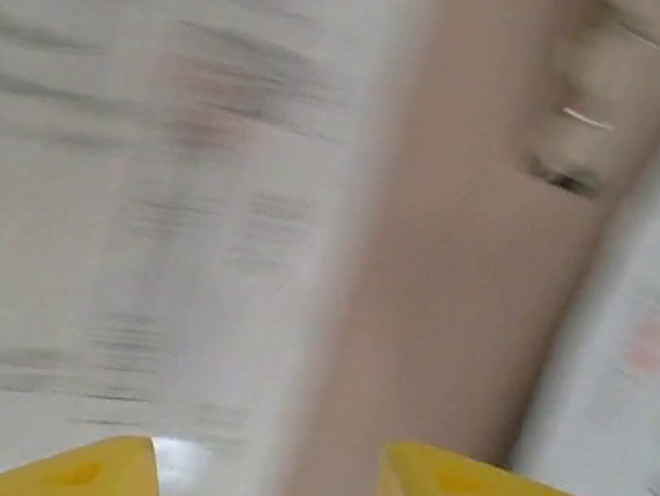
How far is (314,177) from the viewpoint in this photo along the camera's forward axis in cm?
15.7

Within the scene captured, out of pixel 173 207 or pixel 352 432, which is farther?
pixel 352 432

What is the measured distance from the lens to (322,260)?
0.17 metres

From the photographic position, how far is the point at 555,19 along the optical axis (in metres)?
0.19

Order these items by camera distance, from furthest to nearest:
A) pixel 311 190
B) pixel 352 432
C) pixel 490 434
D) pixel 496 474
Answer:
1. pixel 490 434
2. pixel 352 432
3. pixel 311 190
4. pixel 496 474

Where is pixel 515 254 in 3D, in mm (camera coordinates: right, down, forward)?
(49, 2, 203)

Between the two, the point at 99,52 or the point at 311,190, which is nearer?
the point at 99,52

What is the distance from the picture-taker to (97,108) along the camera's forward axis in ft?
0.41

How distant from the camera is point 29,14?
0.376 ft

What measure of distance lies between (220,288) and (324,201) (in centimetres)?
3.0

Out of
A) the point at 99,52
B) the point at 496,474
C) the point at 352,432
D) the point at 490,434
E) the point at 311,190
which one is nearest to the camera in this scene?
the point at 496,474

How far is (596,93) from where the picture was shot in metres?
0.20

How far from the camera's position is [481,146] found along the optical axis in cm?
18.4

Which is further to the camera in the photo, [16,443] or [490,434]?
[490,434]

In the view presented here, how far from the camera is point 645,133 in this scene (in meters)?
0.22

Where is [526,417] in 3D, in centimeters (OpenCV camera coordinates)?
(5.9, 5.1, 23.0)

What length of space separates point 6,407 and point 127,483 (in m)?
0.07

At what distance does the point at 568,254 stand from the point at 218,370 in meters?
0.11

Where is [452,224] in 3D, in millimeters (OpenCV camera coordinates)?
(30, -6, 186)

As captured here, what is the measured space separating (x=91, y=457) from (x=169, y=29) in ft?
0.26

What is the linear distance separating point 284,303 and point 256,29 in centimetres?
5.8

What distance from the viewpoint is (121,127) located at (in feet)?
0.42

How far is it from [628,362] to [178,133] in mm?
184
